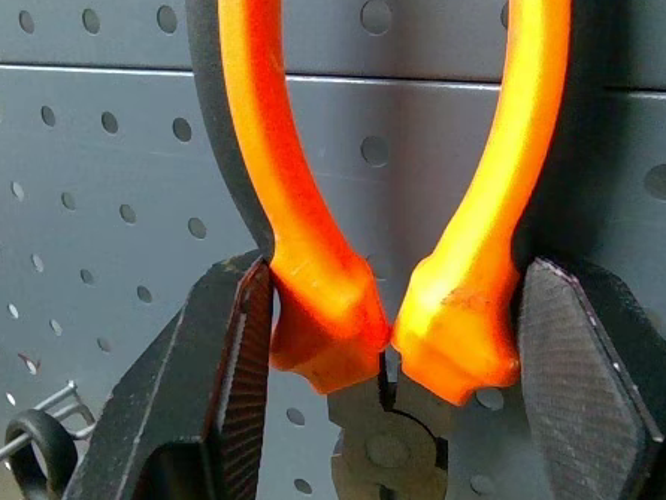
**Which is the closer of the two, the surface at (35, 311) or the pliers seen at (447, 317)?**
pliers seen at (447, 317)

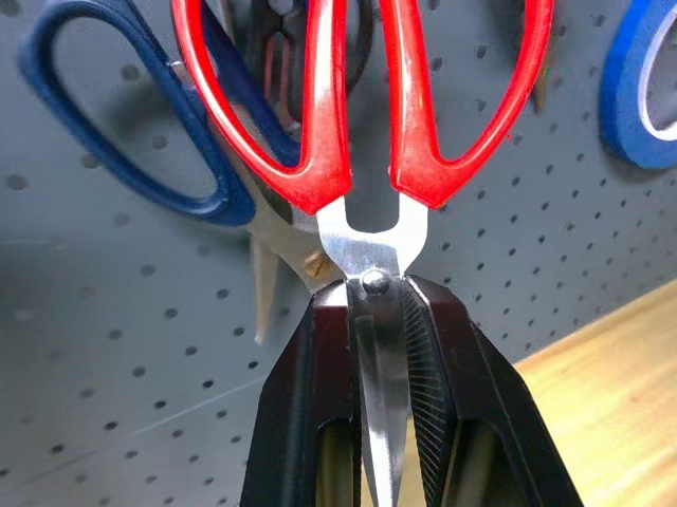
**Which is the closer of the two, the surface at (555, 420) or the red-handled scissors seen at (326, 137)?**
red-handled scissors seen at (326, 137)

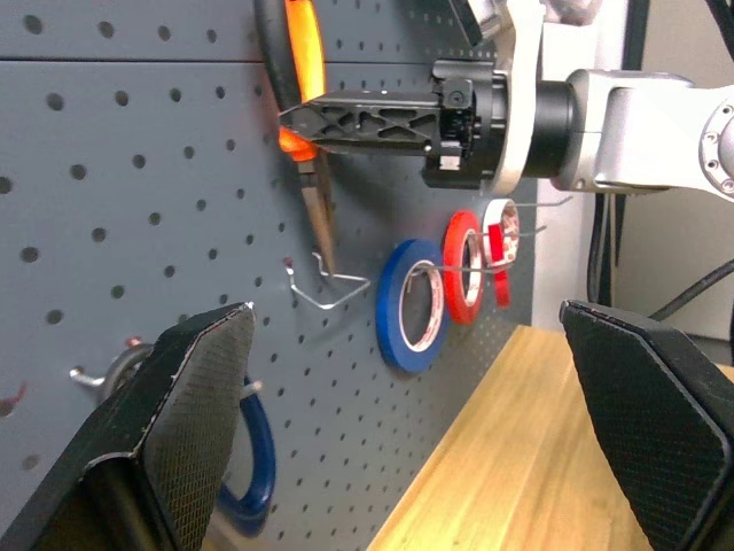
**Which is the closer of the two, the surface at (647, 77) or the blue roll seen at (407, 304)?**
surface at (647, 77)

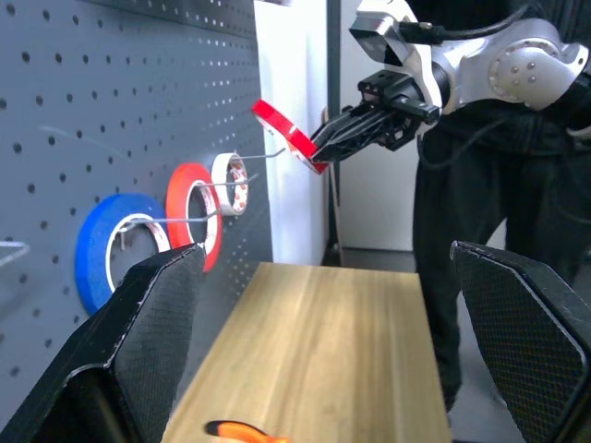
**Which is the closer of the two, the surface at (66, 355) or the surface at (513, 257)?**
surface at (66, 355)

